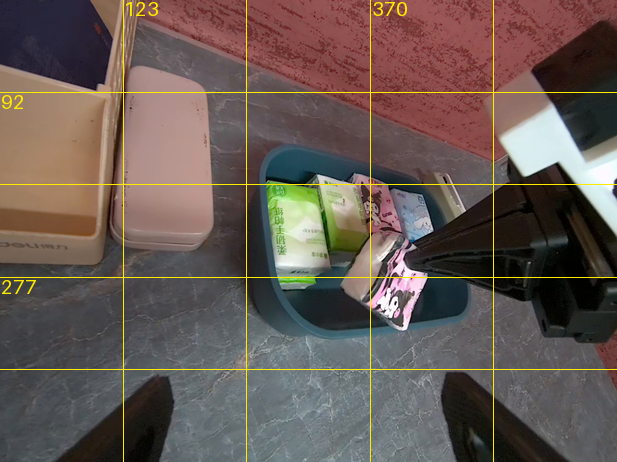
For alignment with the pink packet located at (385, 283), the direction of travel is right.
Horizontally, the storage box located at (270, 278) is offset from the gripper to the left.
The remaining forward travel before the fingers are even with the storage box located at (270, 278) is 3.9 inches.
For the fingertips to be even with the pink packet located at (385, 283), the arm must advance 3.9 inches.
